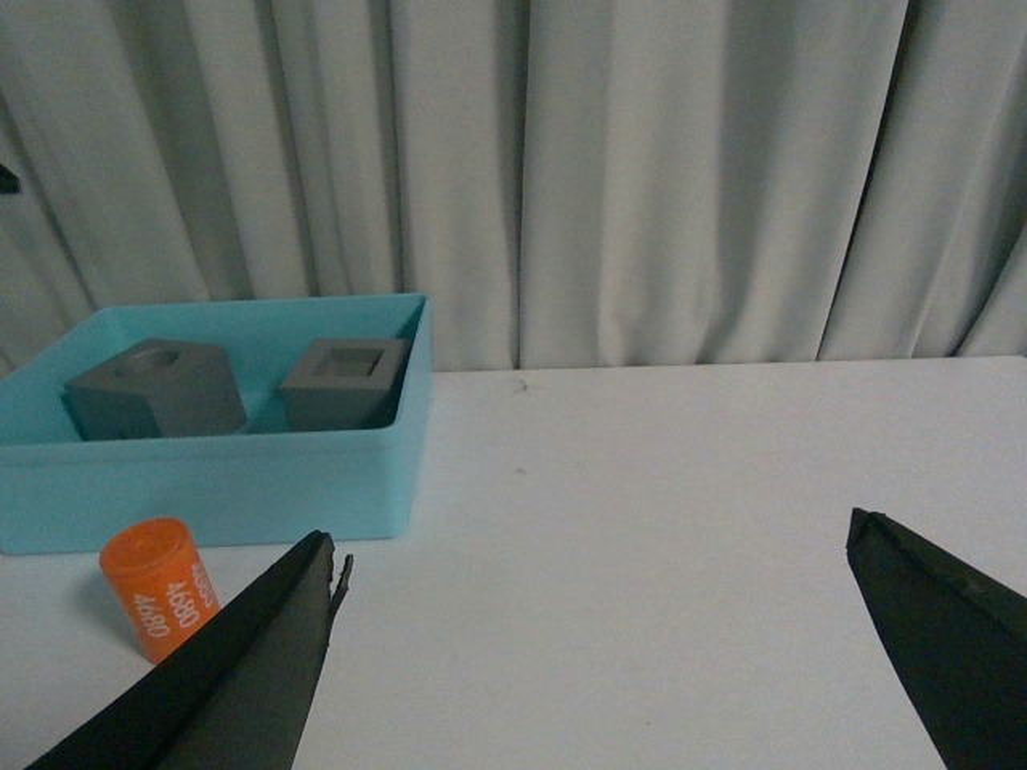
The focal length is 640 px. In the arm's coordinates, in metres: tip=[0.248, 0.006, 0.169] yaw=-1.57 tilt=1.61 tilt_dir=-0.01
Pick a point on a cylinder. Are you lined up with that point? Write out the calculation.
Cylinder: at (158, 586)
Going straight down, the gripper lands: below the picture
Offset right in the picture ≈ -0.212 m
Offset up in the picture ≈ 0.184 m
Picture right, in the arm's axes = (cos(yaw), sin(yaw)) = (cos(-1.57), sin(-1.57)) = (0.001, -1.000)
Picture up, in the arm's axes = (-sin(yaw), cos(yaw)) = (1.000, 0.001)
Move = offset right · picture right + offset up · picture up = -0.212 · (0.001, -1.000) + 0.184 · (1.000, 0.001) = (0.184, 0.212) m
Target = tip + move = (0.248, 0.006) + (0.184, 0.212) = (0.432, 0.218) m
Length of the move = √(0.184² + 0.212²) = 0.281 m
Lined up (within 0.02 m)? 0.281 ≥ 0.02, so no
